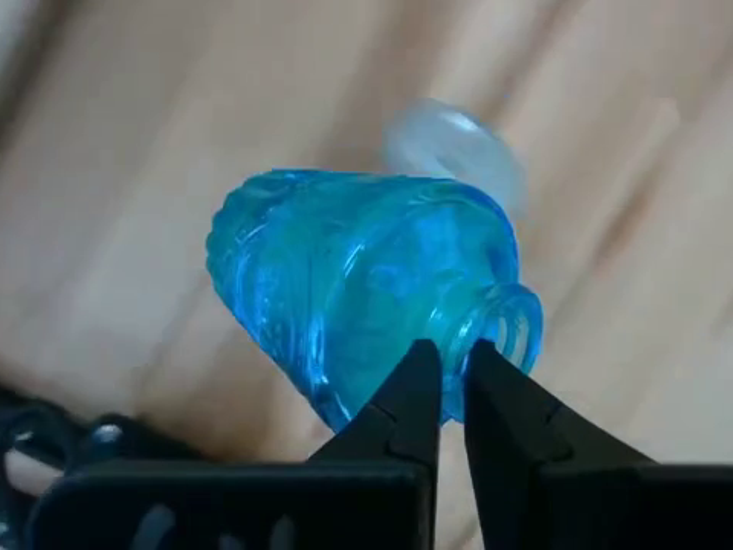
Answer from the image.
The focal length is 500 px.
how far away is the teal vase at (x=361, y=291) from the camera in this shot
120 mm
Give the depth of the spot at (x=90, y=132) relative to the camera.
266 mm
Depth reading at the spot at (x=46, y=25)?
256 mm
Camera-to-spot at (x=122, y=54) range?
260 mm
